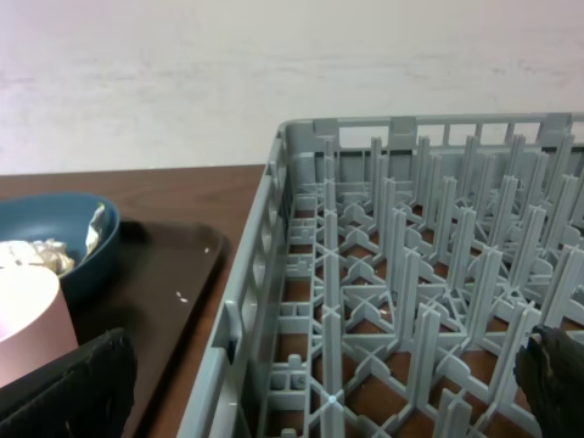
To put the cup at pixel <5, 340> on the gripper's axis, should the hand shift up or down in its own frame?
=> down
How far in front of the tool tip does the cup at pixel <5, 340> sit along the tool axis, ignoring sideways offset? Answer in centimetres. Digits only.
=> 8.9
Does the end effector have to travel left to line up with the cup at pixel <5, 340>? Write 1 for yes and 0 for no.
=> 1
